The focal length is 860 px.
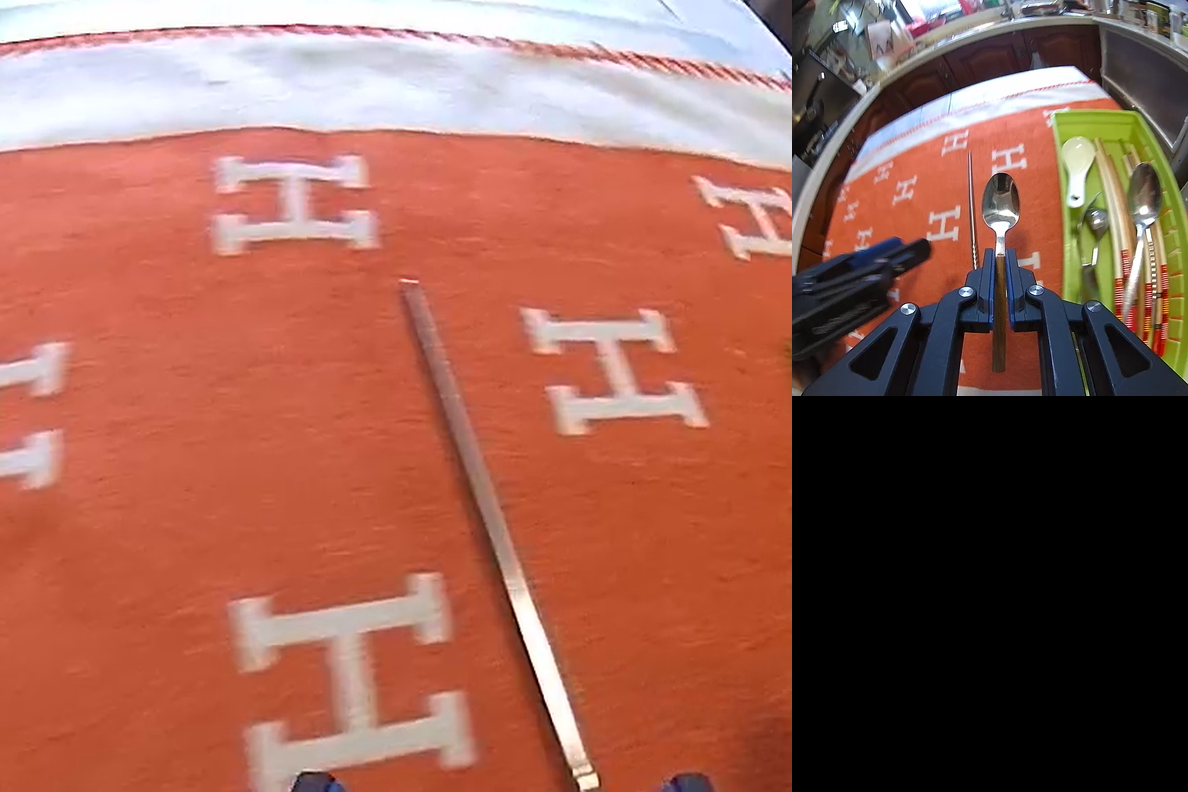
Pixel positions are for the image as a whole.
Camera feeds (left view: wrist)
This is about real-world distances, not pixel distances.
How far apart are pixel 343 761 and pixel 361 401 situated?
9.2 cm

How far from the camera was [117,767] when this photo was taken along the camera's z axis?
0.155 m

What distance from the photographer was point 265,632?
178mm

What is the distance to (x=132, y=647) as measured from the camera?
17.1 cm

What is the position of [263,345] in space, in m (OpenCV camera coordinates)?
(-0.035, -0.014, 0.225)

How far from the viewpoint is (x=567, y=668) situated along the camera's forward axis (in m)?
0.183

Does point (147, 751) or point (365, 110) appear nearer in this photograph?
point (147, 751)

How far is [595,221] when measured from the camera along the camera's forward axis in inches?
11.10

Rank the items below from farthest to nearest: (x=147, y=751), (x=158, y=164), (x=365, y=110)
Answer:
(x=365, y=110) → (x=158, y=164) → (x=147, y=751)

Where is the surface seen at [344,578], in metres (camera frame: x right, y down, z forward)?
(-0.012, 0.040, 0.188)

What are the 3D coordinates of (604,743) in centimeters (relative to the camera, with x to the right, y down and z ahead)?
(4.5, 7.6, 17.3)

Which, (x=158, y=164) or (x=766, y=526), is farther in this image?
(x=158, y=164)

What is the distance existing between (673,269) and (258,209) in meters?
0.136

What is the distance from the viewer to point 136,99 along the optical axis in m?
0.284

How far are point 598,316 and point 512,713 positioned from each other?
0.417 ft

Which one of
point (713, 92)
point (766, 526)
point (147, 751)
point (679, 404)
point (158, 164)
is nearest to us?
point (147, 751)

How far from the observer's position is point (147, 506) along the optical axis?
0.628 ft

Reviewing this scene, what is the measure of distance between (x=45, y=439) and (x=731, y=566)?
0.177 metres

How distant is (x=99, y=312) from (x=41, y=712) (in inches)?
4.28

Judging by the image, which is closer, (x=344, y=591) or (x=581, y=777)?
(x=581, y=777)

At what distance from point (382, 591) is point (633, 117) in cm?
23.6

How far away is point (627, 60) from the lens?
1.183 ft

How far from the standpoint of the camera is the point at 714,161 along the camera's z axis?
0.325m
